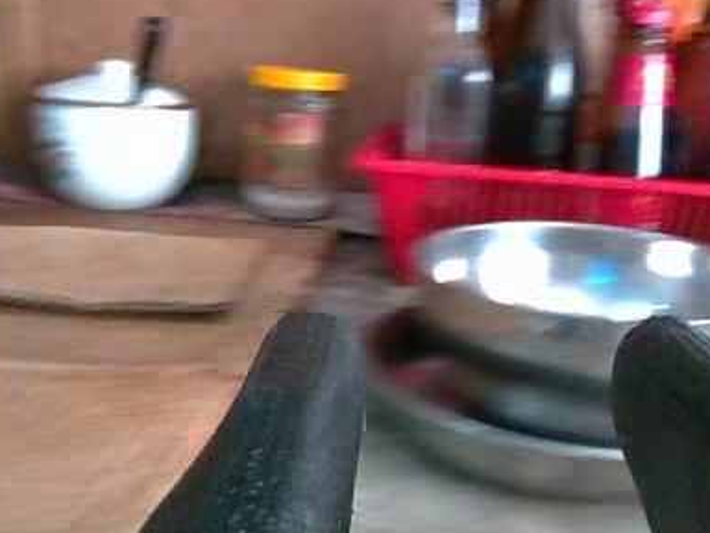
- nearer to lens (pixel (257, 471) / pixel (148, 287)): pixel (257, 471)
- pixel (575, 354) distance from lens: 9.8 inches
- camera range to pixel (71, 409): 11.3 inches
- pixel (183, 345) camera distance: 13.8 inches
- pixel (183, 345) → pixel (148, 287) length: 3.0 inches
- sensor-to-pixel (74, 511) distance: 8.7 inches
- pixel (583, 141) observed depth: 19.0 inches
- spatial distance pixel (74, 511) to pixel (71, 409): 2.8 inches
